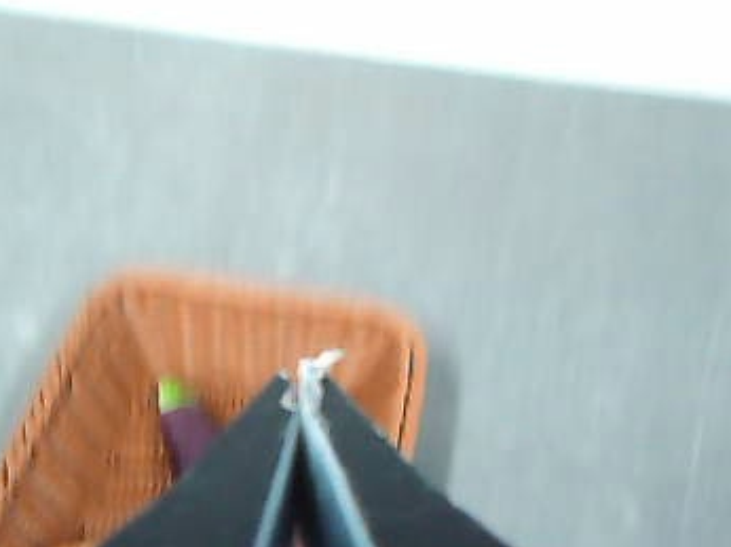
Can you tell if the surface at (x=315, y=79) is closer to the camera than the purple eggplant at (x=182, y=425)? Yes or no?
No
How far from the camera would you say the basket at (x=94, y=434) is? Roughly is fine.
50 cm
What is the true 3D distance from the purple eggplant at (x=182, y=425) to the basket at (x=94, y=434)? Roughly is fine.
5 cm
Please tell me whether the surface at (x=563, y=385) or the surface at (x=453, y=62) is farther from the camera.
The surface at (x=453, y=62)
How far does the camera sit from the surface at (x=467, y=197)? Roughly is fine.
69 cm
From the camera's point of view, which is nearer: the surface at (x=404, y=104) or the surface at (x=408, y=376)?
The surface at (x=408, y=376)
